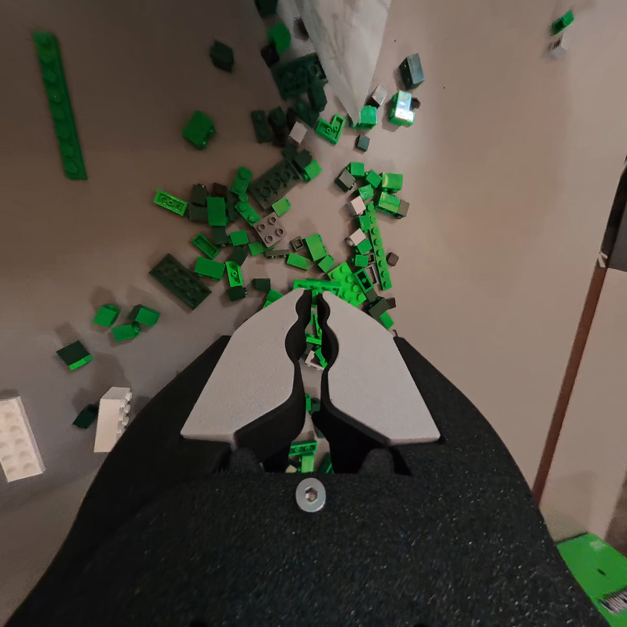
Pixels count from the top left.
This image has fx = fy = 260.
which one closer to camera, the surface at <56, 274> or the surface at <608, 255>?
the surface at <56, 274>

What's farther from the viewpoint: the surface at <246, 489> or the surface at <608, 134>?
the surface at <608, 134>

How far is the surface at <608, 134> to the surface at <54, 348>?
~46.5 centimeters

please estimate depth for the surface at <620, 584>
~28.7 centimeters

